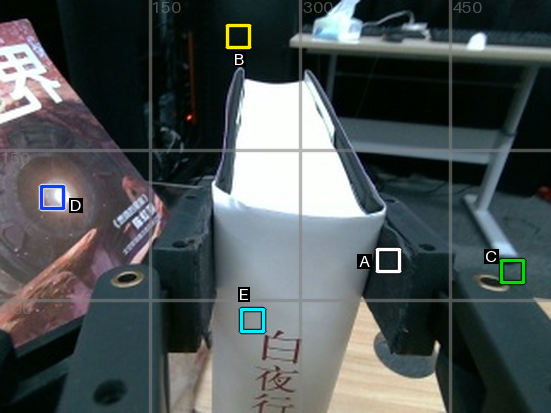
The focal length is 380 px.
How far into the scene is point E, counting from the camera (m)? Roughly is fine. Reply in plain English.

Roughly 0.09 m from the viewpoint.

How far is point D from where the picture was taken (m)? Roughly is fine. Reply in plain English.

It's about 0.20 m away.

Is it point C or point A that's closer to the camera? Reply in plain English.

That's point A.

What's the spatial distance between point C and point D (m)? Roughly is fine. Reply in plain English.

The distance is about 1.60 m.

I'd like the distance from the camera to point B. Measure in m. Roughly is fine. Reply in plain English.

Point B sits about 1.54 m away.

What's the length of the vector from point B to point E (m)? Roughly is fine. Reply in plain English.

roughly 1.63 m

